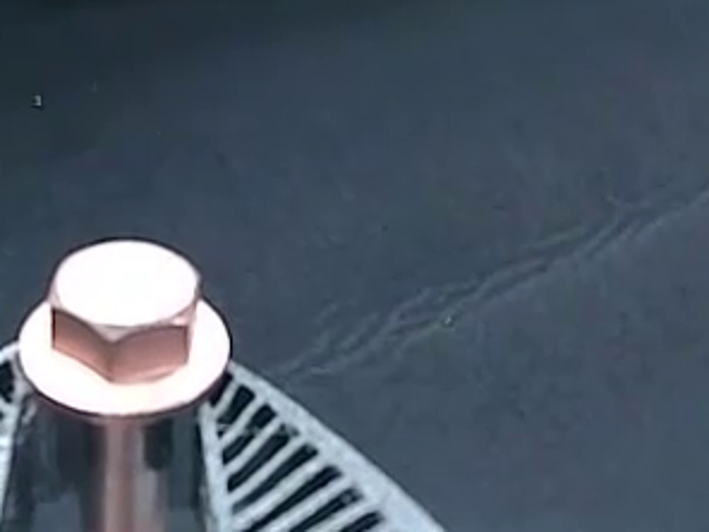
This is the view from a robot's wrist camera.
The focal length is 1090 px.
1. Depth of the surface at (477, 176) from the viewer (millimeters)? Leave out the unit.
518
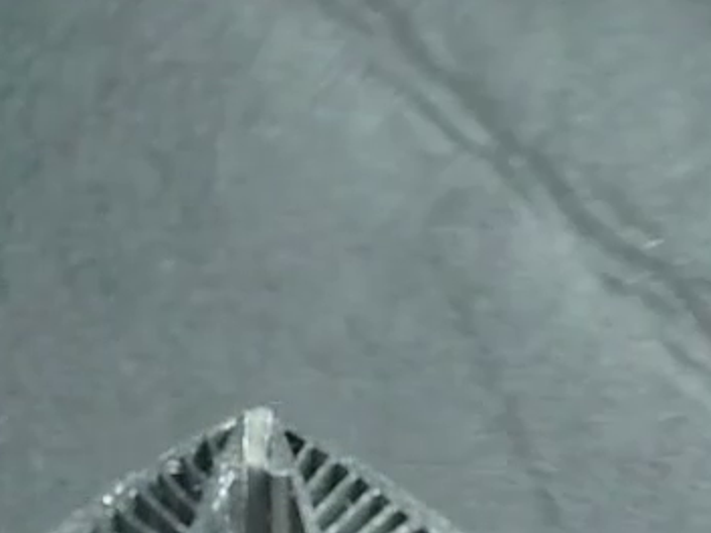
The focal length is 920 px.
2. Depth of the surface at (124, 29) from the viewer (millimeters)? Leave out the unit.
180
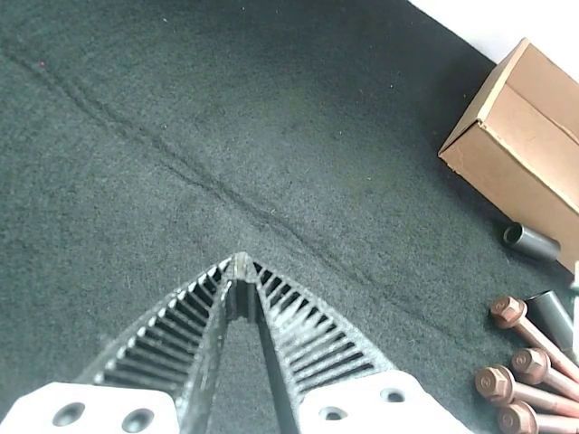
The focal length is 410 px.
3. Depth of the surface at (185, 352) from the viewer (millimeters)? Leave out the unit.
90
